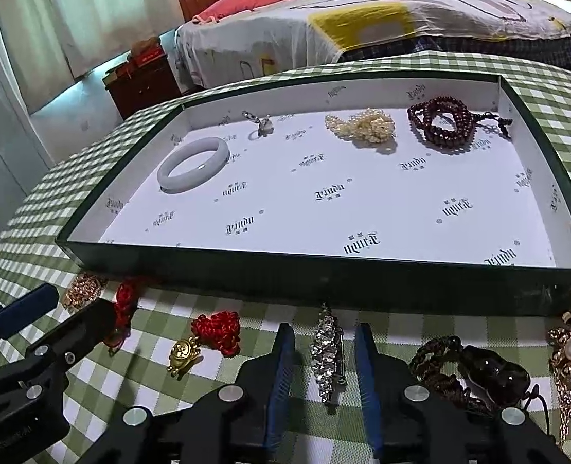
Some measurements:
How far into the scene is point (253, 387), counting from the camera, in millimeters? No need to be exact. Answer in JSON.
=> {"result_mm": 82}
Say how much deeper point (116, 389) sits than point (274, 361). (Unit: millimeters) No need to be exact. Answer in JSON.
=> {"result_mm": 46}
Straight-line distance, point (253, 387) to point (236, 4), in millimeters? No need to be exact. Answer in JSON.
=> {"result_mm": 2221}
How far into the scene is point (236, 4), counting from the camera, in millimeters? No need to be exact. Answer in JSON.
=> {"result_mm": 1660}
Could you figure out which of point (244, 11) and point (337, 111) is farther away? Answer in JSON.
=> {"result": "point (244, 11)"}
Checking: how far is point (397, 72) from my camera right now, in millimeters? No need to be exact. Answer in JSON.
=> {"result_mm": 239}
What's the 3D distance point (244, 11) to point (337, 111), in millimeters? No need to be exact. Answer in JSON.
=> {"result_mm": 1782}
